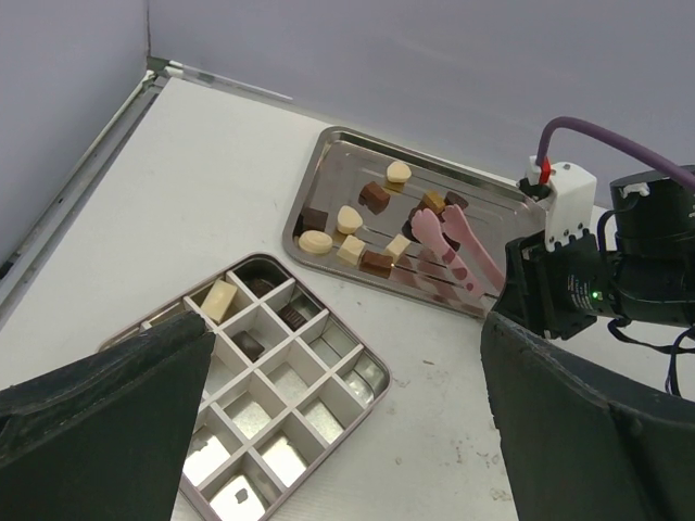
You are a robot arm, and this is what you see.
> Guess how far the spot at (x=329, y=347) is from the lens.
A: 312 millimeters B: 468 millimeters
B
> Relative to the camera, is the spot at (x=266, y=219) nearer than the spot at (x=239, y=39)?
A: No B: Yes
B
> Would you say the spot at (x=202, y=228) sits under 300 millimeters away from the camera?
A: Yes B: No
B
